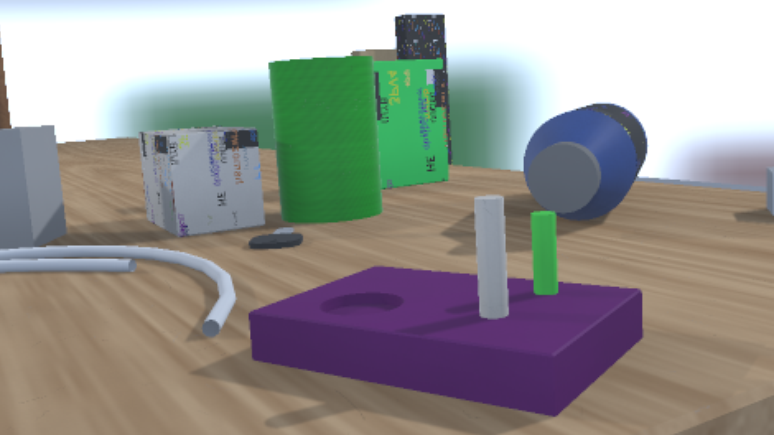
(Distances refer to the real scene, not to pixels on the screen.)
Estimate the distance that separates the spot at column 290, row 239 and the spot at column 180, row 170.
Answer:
3.2 inches
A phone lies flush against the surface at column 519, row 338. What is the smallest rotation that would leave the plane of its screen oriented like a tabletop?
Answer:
0 deg
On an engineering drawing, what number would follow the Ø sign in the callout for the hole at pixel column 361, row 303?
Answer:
0.9 inches
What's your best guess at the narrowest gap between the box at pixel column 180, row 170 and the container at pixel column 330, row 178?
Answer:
0.5 inches
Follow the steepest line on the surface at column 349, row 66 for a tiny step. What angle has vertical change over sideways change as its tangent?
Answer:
90 deg
